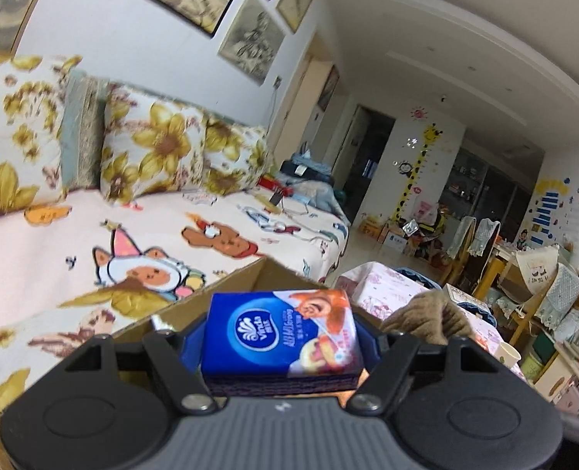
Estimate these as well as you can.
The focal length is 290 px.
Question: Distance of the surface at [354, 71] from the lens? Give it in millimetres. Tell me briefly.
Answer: The depth is 3259 millimeters.

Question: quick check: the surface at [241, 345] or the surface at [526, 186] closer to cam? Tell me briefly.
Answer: The surface at [241, 345] is closest.

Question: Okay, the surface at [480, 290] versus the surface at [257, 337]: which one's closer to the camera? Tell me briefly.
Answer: Looks like the surface at [257, 337].

